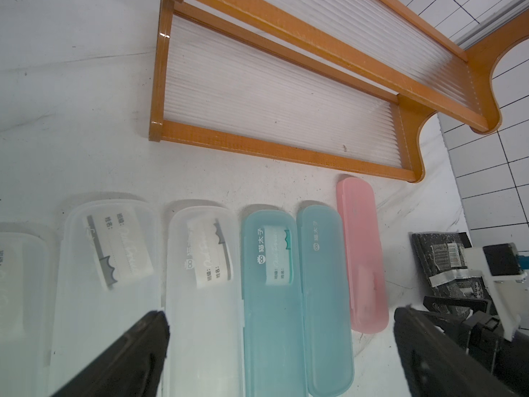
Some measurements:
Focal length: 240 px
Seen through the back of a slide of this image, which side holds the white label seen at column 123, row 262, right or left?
right

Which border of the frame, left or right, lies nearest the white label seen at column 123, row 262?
left

